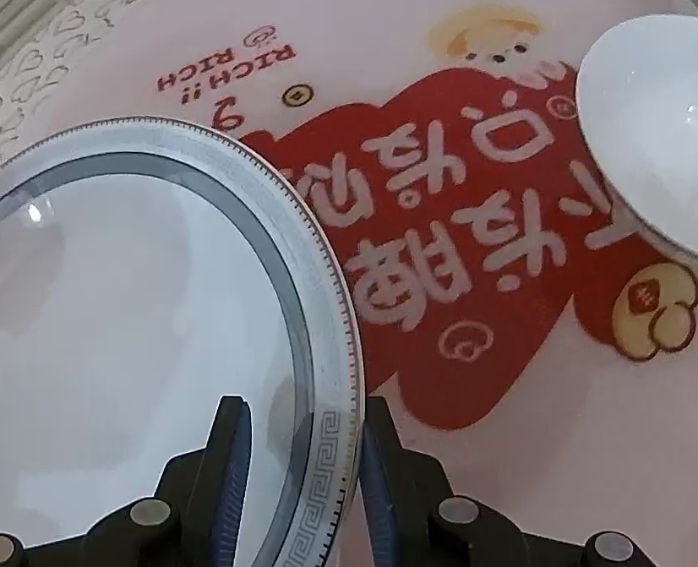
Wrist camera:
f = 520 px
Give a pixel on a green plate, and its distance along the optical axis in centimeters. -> I'd need a view that shows the green plate, and this one doesn't.
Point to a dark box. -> I don't see any dark box in this image.
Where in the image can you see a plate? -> [106, 365]
